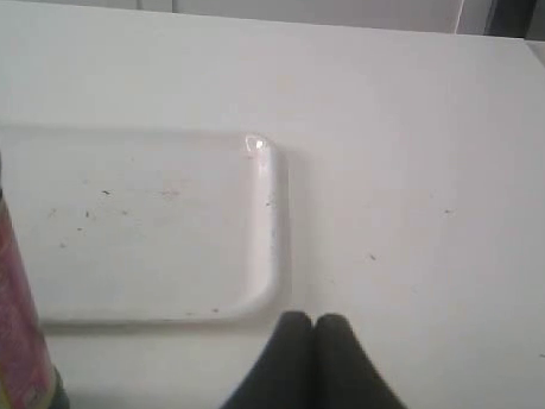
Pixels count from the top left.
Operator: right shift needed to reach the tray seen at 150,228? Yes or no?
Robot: no
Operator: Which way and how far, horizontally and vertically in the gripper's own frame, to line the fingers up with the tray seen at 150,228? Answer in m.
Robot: left 0.101 meters and down 0.075 meters
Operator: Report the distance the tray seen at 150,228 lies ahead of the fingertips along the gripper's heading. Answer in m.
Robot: 0.247 meters
